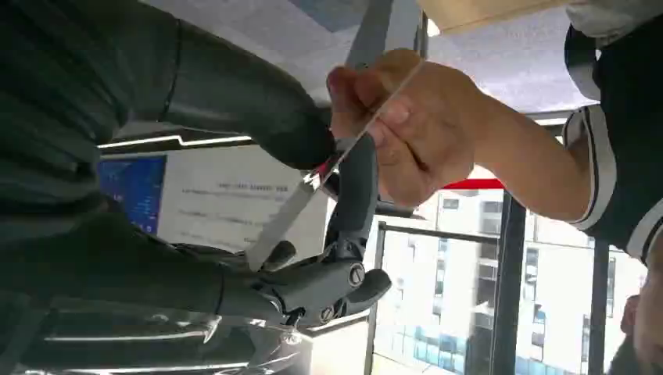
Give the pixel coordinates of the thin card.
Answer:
(290, 213)

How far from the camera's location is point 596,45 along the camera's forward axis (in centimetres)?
68.1

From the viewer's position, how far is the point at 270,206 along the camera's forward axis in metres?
3.79
